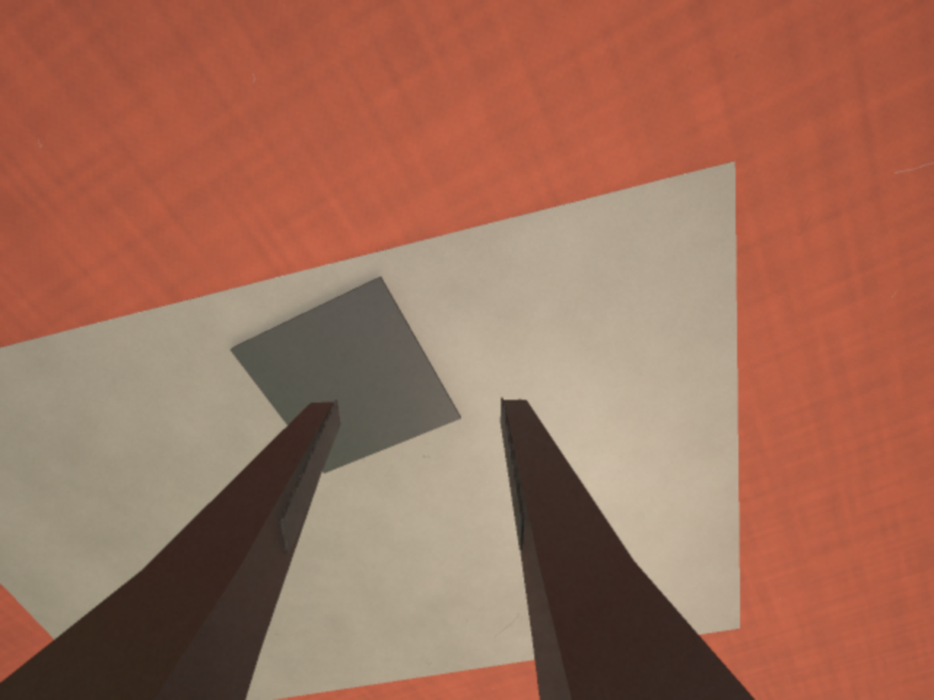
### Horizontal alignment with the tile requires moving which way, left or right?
left

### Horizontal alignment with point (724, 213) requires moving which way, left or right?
right

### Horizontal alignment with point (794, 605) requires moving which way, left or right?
right

